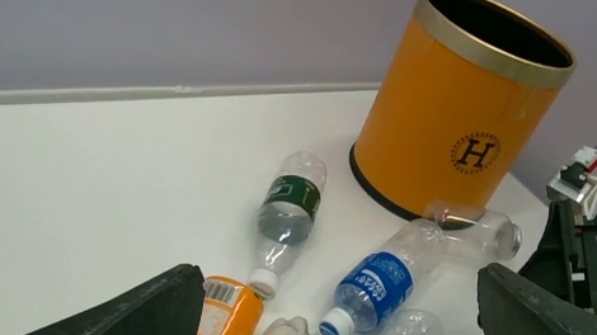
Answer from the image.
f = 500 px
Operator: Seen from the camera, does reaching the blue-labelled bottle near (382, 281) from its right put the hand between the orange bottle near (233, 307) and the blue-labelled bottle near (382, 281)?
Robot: no
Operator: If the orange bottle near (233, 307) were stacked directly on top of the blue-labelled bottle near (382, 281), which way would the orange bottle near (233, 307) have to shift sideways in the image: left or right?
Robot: right
